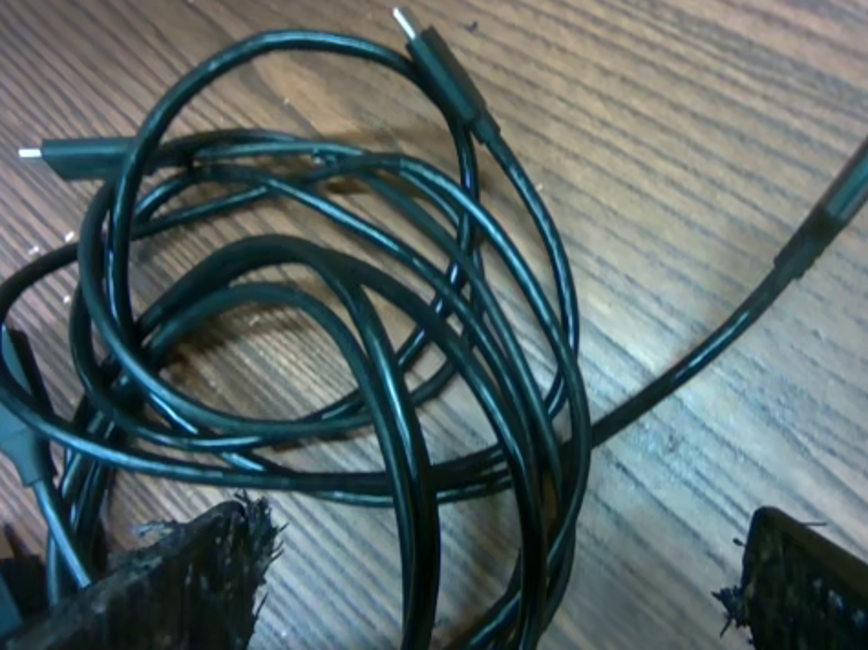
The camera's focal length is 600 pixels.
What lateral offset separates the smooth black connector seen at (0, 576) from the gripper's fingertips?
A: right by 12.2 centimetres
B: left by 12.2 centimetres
B: left by 12.2 centimetres
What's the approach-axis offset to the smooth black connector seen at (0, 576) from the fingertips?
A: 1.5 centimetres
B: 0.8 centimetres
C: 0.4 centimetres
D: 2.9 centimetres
D: 2.9 centimetres
